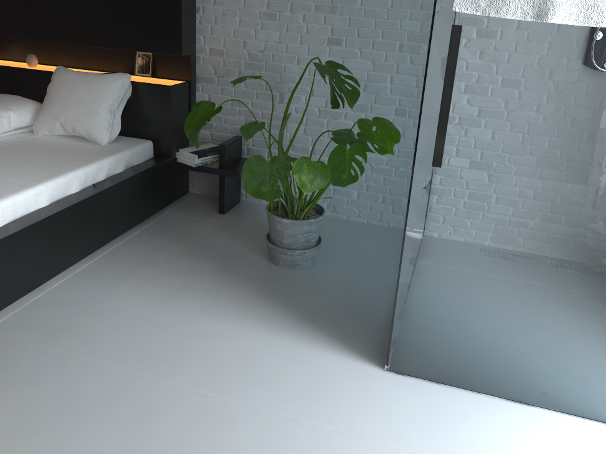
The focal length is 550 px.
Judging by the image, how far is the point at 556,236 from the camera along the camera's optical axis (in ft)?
5.78

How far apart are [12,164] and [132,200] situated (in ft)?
2.01

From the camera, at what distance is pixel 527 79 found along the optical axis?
161 cm

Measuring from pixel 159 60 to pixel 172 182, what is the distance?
30.5 inches

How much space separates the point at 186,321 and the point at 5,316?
738 mm

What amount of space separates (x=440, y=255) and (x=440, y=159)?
0.34m

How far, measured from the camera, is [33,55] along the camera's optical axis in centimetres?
352

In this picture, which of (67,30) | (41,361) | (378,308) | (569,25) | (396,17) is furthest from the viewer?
(67,30)

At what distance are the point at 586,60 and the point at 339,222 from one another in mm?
2041

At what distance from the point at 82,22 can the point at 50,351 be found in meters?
2.16

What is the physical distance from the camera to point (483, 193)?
1.78 metres

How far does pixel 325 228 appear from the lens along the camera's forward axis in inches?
132

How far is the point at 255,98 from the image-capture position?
338 centimetres

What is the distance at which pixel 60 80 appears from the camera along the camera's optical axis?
3.19 m

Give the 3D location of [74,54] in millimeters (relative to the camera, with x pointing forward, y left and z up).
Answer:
(3560, 1508, 1140)

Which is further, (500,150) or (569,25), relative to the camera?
(500,150)

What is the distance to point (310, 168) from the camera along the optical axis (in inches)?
86.1

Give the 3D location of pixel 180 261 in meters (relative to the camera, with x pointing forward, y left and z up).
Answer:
(2.84, 0.63, -0.17)

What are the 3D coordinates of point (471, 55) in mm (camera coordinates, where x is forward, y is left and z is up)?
(1633, -510, 517)

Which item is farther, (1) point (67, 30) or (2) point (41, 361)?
(1) point (67, 30)

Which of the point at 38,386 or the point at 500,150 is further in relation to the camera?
the point at 38,386

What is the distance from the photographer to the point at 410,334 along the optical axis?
6.71 feet

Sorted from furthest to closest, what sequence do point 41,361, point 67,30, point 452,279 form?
point 67,30
point 41,361
point 452,279
